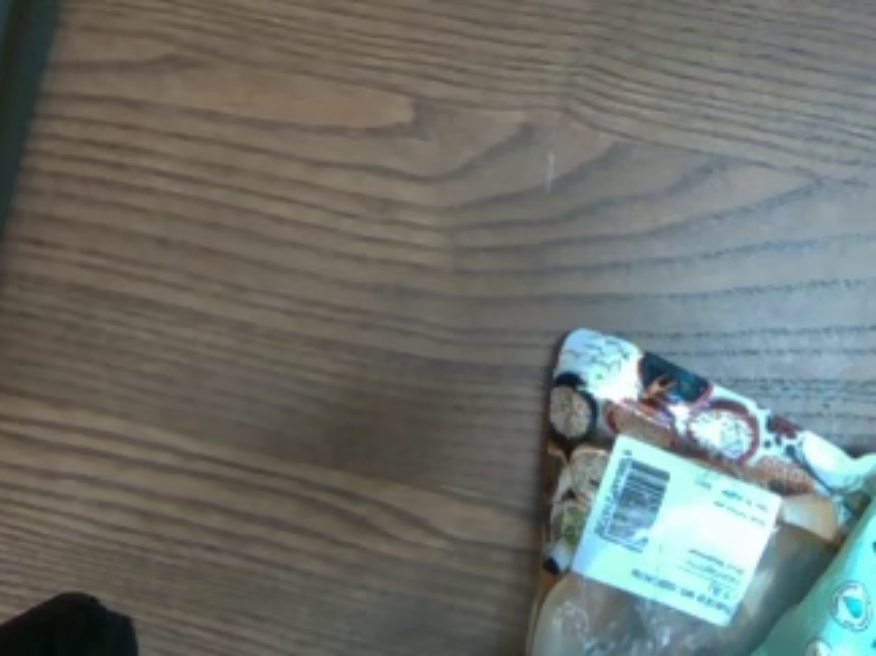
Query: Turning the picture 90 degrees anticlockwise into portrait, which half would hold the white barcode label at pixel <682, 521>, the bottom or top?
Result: Top.
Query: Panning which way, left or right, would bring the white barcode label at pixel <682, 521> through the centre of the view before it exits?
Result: Right.
